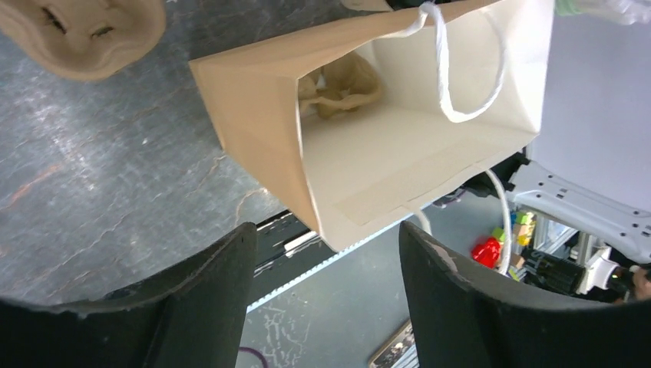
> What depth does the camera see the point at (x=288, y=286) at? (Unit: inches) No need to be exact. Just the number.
21
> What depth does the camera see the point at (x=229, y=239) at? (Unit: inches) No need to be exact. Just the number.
5
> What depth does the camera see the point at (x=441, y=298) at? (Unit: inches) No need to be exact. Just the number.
4
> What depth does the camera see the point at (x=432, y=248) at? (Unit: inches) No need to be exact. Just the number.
4
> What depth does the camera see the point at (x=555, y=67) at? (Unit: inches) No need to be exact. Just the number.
27
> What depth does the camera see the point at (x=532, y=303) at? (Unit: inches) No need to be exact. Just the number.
2
